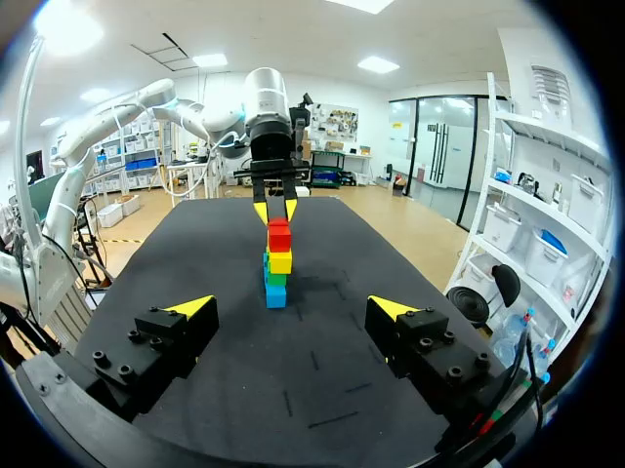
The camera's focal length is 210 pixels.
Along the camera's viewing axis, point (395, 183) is 411.2 cm out.
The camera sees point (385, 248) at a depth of 51.4 cm.
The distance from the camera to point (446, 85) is 243.7 cm.
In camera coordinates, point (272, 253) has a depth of 30.3 cm.
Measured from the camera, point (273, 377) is 20.0 cm away.
